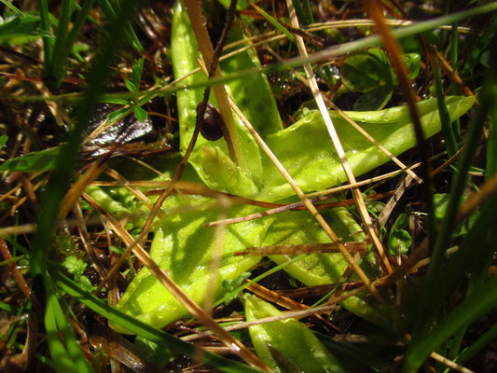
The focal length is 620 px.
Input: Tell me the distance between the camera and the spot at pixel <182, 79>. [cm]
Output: 11.4
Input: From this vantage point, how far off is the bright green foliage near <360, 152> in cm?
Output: 10.5
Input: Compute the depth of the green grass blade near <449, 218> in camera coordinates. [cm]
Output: 7.5
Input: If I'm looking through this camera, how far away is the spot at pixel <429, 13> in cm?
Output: 13.0
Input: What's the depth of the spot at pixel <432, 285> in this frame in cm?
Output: 7.8
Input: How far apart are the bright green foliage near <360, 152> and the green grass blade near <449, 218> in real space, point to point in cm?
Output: 3.2
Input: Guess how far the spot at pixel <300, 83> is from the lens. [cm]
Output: 12.3
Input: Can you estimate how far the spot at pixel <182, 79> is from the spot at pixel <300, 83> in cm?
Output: 2.4
